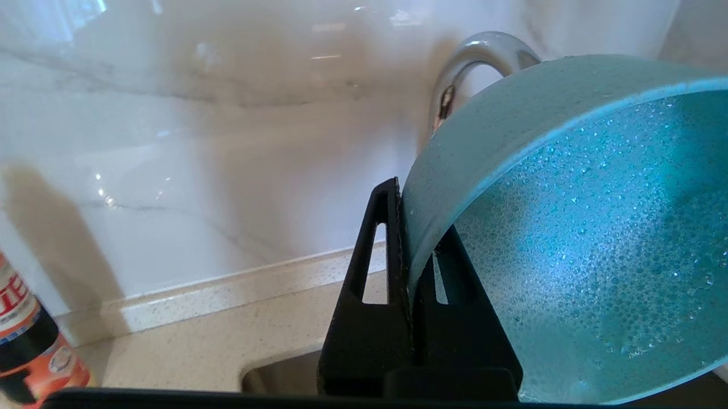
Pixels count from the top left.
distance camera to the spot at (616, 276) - 17.7cm.
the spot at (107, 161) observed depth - 37.0cm.
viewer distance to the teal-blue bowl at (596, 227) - 17.5cm.
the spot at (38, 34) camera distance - 30.5cm.
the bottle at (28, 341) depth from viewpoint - 32.9cm.
